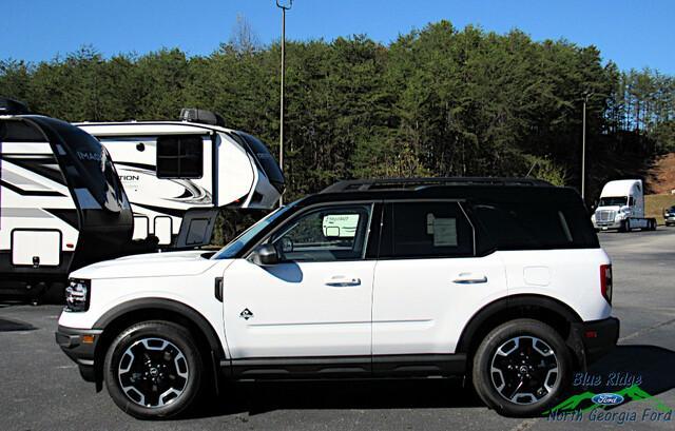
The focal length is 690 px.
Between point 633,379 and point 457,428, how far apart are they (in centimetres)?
237

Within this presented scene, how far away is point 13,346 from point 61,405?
2.91 metres

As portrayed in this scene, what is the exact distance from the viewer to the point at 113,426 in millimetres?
5332

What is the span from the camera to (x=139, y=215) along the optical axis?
1577cm

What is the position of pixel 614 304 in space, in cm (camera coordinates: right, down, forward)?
(470, 150, 1163)

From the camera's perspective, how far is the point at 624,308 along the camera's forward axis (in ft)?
36.8

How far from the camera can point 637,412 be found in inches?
222

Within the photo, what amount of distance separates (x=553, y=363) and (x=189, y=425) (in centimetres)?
292

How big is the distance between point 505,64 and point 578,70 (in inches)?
614

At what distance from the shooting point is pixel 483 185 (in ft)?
19.0

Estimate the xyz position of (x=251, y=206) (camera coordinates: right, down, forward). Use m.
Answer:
(-1.99, -0.22, 15.90)

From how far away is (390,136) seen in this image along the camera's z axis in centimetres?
4738

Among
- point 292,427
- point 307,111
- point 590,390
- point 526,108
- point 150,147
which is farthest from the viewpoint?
point 526,108

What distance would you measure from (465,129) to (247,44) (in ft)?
58.5

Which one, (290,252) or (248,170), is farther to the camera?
(248,170)

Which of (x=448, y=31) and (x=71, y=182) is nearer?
(x=71, y=182)

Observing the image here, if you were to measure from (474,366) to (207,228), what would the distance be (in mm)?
11391

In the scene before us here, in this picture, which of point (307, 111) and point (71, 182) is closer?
point (71, 182)

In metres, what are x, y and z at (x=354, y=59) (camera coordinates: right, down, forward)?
(1.40, -12.59, 55.31)

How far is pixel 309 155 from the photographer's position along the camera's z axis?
47344 millimetres

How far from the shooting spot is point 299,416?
5.56m

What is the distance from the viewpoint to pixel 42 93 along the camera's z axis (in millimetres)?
49156

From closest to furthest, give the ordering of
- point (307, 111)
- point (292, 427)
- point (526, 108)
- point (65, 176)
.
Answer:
point (292, 427), point (65, 176), point (307, 111), point (526, 108)
